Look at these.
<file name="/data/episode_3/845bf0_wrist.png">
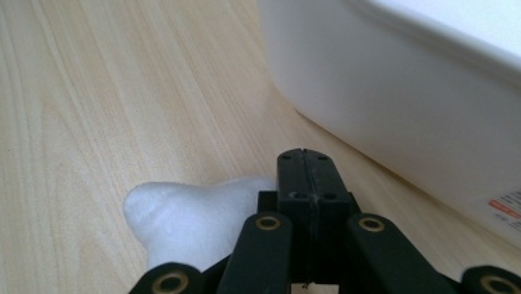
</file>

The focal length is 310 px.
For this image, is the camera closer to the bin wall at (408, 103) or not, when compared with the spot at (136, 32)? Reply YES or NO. YES.
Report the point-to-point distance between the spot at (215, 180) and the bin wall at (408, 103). 0.093 m.
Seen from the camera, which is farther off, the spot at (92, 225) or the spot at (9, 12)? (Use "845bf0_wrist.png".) The spot at (9, 12).
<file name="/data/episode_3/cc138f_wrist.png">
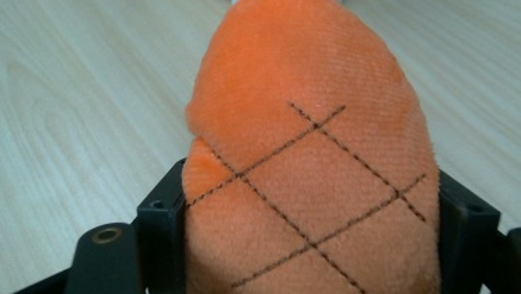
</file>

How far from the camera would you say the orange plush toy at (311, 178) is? 0.066 m.
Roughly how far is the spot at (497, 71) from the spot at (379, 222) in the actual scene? 0.182 m.
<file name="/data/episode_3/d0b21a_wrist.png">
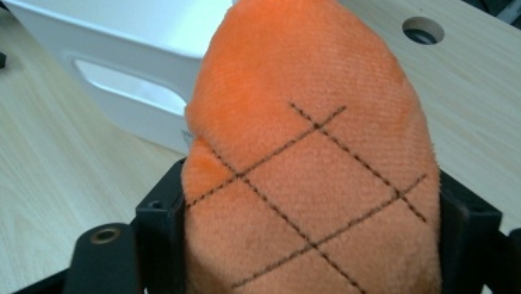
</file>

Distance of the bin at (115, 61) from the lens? 0.175 m.
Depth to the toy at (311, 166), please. 0.066 m.
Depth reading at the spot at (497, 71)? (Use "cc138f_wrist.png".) 0.184 m.
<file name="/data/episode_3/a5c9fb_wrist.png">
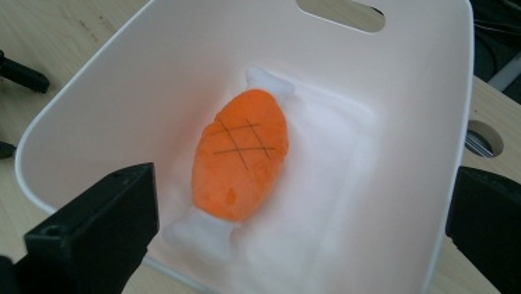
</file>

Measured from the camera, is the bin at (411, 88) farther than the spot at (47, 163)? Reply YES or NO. YES.
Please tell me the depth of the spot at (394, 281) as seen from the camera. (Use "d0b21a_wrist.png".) 0.063 m.
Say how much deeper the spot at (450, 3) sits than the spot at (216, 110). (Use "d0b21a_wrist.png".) 0.309 m.
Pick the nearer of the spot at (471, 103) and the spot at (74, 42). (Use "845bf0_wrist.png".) The spot at (471, 103).
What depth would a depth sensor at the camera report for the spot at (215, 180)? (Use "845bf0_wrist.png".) 0.147 m.
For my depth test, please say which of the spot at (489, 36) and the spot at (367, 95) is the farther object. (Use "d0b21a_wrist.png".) The spot at (489, 36).
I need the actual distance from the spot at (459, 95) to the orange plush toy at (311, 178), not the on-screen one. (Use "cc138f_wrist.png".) 0.162 m.
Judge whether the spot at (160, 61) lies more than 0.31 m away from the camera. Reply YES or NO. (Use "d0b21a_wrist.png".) NO.
